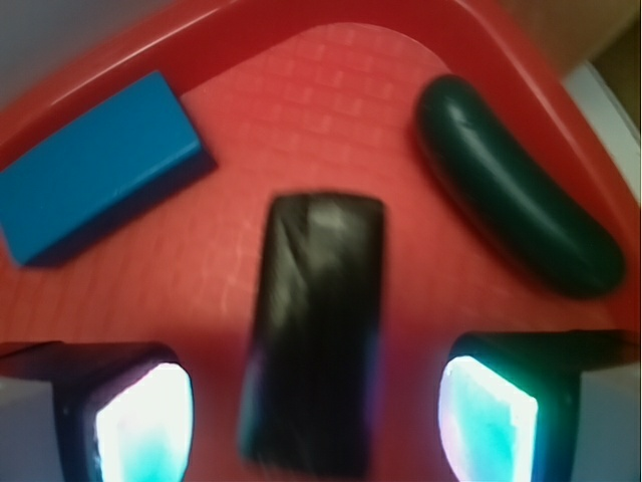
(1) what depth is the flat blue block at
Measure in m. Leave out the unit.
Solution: 0.088
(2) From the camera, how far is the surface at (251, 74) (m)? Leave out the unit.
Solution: 0.108
